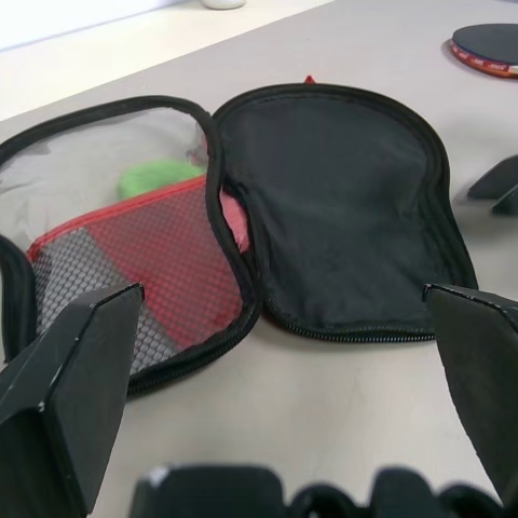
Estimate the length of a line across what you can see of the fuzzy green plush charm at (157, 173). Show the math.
Actual size: about 5.3 cm
Endpoints: (116, 187), (189, 164)
Size in pixels = sqrt((189 - 116)^2 + (187 - 164)^2) = 77 px
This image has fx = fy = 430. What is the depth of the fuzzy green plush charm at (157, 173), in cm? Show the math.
Distance = focal length * actual size / size in pixels = 430 * 5.3 / 77 = 29.6 cm
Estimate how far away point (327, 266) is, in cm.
23.4
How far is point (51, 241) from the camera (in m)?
0.249
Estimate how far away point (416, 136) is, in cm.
32.8
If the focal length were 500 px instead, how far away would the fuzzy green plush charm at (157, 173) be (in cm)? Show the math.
Distance = focal length * actual size / size in pixels = 500 * 5.3 / 77 = 34.4 cm
